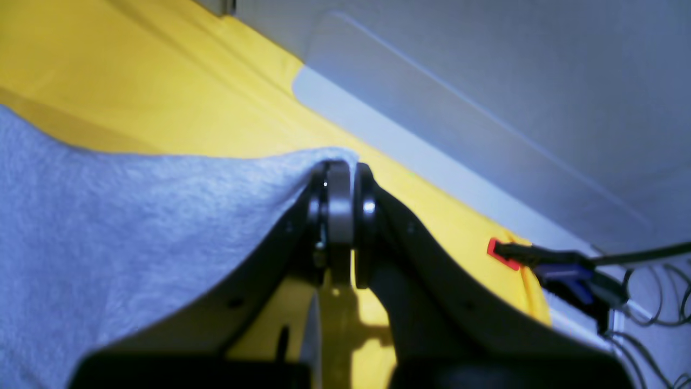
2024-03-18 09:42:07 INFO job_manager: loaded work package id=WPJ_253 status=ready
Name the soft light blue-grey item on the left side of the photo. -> a piece of cloth
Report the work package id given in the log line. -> WPJ_253
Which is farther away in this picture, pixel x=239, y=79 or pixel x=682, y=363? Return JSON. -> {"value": "pixel x=682, y=363"}
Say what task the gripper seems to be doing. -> handling a cloth, perhaps folding it
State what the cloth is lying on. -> a yellow surface
